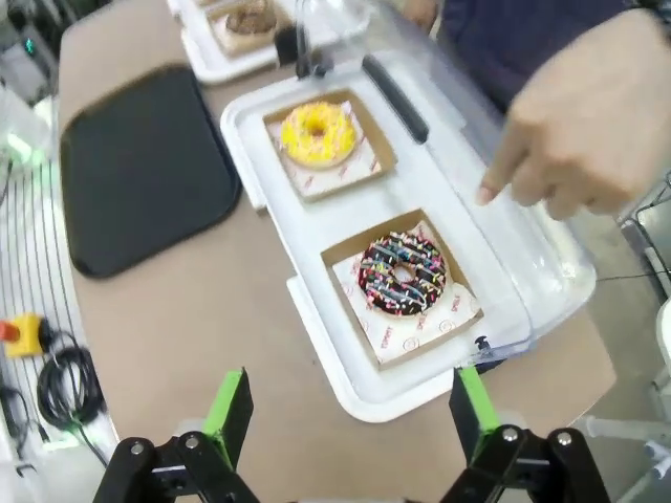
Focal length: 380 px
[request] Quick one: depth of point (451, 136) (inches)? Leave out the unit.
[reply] 17.4
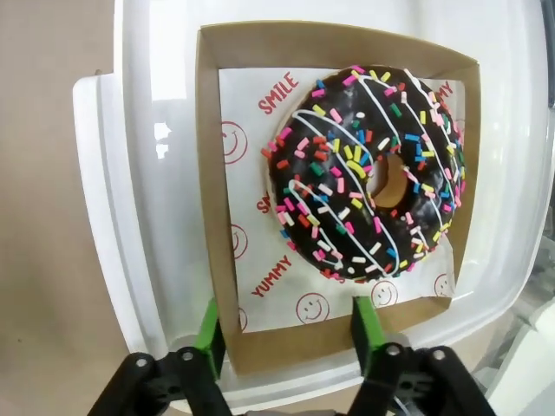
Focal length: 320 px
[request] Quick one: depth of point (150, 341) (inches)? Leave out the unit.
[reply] 4.8
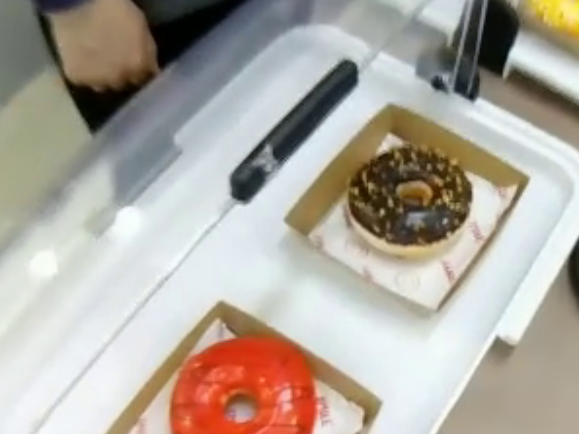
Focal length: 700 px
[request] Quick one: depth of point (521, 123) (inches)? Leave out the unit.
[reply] 21.7
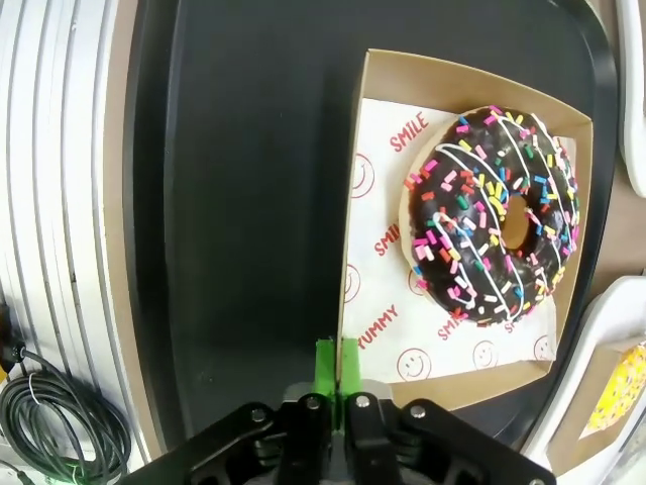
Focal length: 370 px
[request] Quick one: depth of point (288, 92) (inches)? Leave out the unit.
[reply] 5.0
